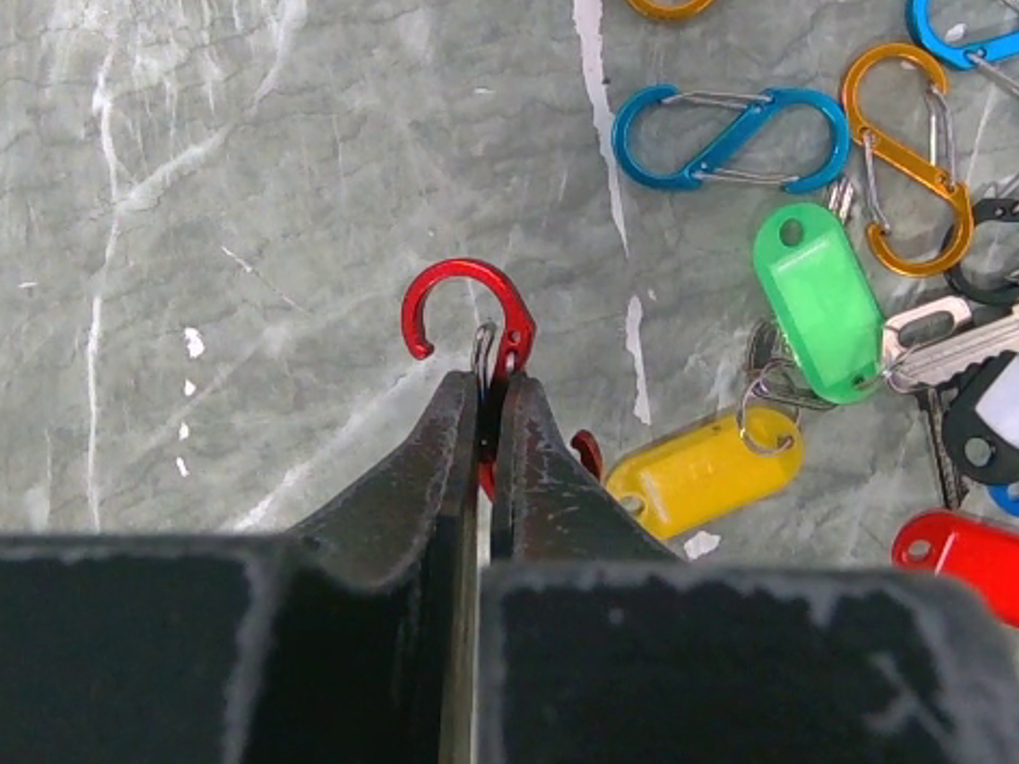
[request] A hand reaching in from which edge of the photo is less likely to knock the green tag at (808, 268), right or left?
[reply] left
[request] To pass between the yellow tag at (694, 478) and the red clip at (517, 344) without going around either, which side of the red clip should the fingers skim past, left or right?
[reply] right
[request] If something were placed exactly halfway between the red clip and the green tag at (808, 268), would it appear to the left of the red clip?
[reply] no
[request] Measuring in pixels up from the bottom edge of the photo, is the yellow tag at (694, 478) at a greater height than the red clip?
[reply] no
